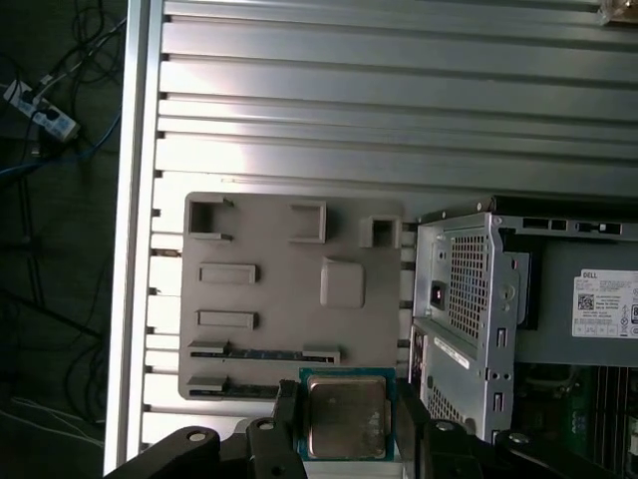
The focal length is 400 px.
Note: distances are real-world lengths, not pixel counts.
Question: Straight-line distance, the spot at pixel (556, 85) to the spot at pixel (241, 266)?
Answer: 37.3 cm

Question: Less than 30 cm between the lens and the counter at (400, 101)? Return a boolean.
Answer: false

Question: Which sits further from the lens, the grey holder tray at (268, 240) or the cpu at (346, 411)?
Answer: the grey holder tray

